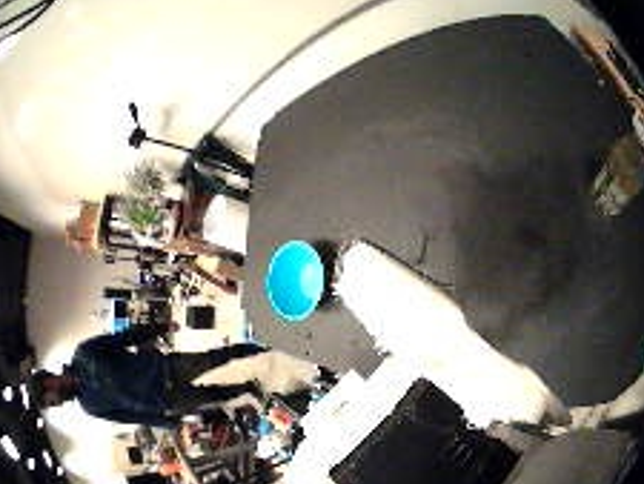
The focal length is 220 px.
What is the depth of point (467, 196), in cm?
31.5
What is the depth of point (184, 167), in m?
1.192
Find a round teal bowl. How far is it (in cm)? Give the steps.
Location: (296, 276)
Edge pixels: (267, 271), (321, 289)
Size in pixels = √((321 - 267)² + (289 - 271)²) = 57 px
True size ≈ 14.4 cm
Distance from the camera = focal length × true size / size in pixels = 220 × 14.4 / 57 = 55.6 cm
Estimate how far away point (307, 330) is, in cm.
53.2
